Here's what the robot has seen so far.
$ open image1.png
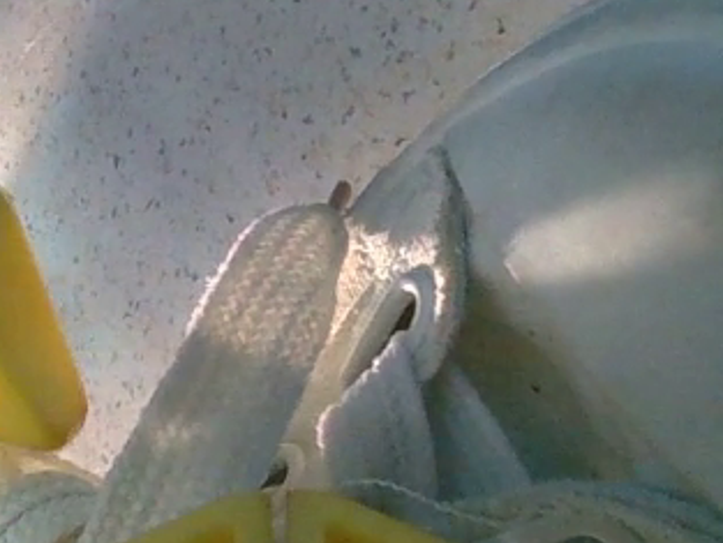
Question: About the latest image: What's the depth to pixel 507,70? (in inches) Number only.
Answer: 4.7

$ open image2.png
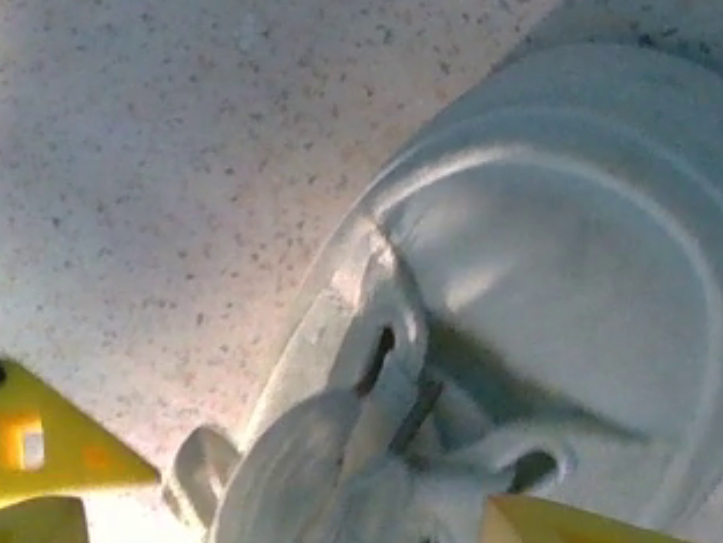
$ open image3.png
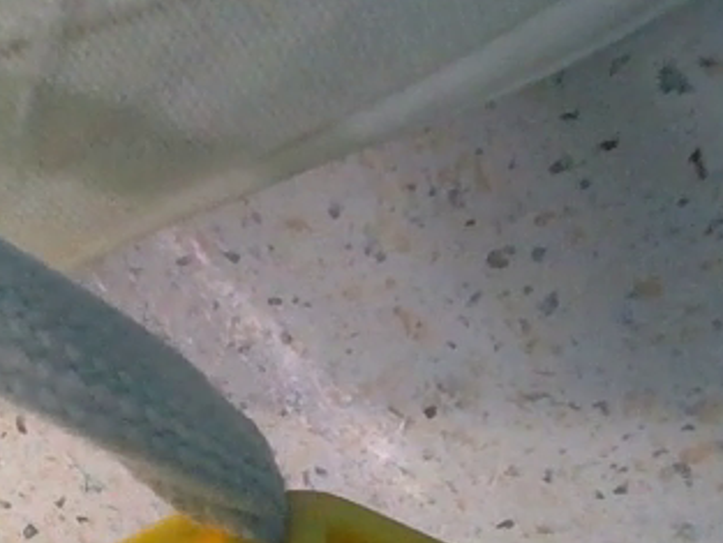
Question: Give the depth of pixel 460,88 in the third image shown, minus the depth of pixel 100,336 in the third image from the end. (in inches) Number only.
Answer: -7.5

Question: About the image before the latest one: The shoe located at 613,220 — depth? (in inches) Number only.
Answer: 6.2

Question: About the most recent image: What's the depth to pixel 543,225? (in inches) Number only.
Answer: 5.3

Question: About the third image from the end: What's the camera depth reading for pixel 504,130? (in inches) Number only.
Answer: 4.5

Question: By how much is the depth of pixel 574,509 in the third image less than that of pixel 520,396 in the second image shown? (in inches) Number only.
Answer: 1.1

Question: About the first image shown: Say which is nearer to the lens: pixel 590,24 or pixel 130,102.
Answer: pixel 590,24

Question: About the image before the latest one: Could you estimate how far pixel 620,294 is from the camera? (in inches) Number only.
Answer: 6.3

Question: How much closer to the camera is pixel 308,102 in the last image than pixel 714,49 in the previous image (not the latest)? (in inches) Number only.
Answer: 3.9

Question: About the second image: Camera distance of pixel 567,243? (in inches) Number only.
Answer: 6.4

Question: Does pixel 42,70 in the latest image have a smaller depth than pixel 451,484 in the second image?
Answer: Yes.

